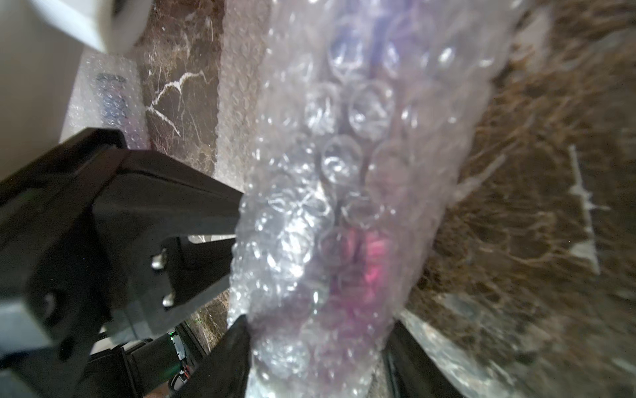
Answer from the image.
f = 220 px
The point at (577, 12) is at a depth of 5.8 cm.
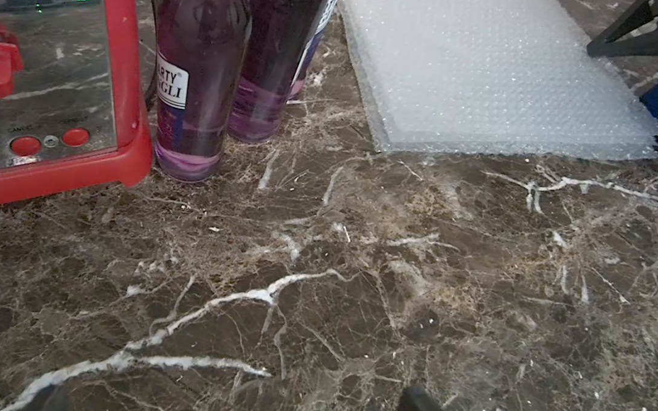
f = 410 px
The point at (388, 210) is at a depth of 35.6 cm.
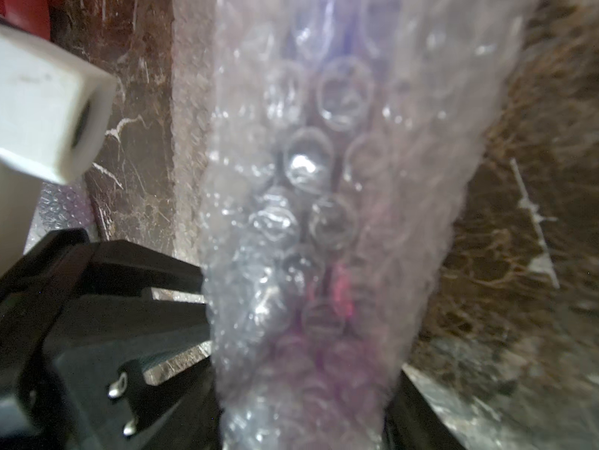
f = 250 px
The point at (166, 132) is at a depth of 17.5 cm.
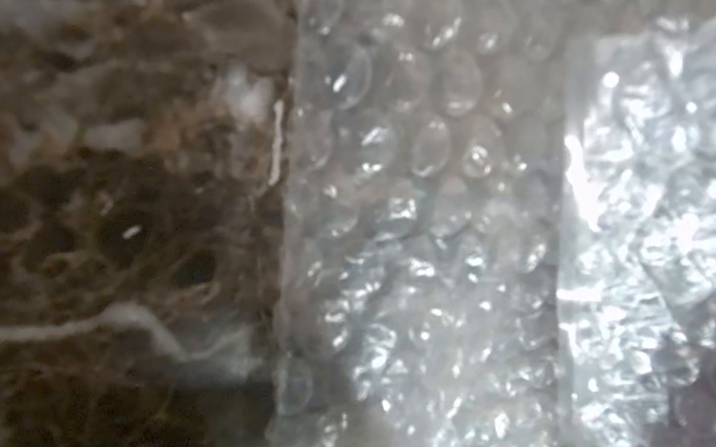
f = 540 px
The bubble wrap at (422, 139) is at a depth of 9.7 cm.
